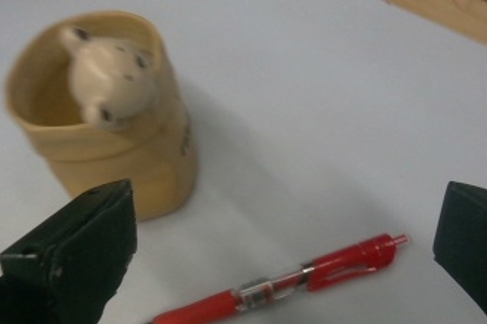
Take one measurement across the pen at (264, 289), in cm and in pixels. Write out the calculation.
Actual span ≈ 1.2 cm
Edge pixels: (261, 279), (269, 302)
Span in pixels = sqrt((269 - 261)^2 + (302 - 279)^2) = 24 px
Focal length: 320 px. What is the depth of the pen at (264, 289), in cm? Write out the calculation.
Distance from the camera = focal length * actual span / span in pixels = 320 * 1.2 / 24 = 16.0 cm
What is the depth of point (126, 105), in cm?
10.8
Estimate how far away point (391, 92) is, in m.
0.230
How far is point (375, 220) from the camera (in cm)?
18.1
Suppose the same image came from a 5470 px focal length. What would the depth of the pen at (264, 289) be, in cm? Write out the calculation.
Distance from the camera = focal length * actual span / span in pixels = 5470 * 1.2 / 24 = 273.5 cm
